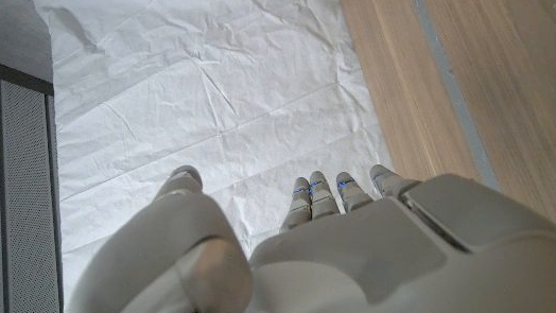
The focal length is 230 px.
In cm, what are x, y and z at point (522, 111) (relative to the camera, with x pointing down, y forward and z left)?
(-2.7, 15.0, -16.1)

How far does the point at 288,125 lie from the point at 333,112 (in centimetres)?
10.3

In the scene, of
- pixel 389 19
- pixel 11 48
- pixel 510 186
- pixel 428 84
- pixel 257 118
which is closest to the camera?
pixel 510 186

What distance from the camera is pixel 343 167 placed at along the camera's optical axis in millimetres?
484

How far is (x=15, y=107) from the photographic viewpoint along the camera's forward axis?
1234mm

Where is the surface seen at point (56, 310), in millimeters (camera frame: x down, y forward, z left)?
(676, 1151, 1055)

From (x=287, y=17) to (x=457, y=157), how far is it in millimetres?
460

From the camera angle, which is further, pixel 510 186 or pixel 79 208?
pixel 79 208

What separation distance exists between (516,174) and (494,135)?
3.0 cm

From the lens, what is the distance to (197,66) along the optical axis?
590 mm

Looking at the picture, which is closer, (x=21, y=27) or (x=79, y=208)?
(x=79, y=208)

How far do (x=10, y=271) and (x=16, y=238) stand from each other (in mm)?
128

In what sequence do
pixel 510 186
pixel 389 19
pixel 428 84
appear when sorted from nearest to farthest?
pixel 510 186 → pixel 428 84 → pixel 389 19

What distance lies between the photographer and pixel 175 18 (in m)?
0.633

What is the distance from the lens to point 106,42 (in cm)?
70.0

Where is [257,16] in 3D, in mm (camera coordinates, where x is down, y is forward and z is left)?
(-306, 563, 48)

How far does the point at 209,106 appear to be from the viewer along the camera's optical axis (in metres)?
0.575

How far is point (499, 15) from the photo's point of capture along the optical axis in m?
0.148

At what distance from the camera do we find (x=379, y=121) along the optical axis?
47.4 cm

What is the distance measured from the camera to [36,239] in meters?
1.159

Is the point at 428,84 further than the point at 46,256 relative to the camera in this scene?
No

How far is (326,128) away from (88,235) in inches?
24.95

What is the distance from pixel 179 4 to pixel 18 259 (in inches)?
50.22
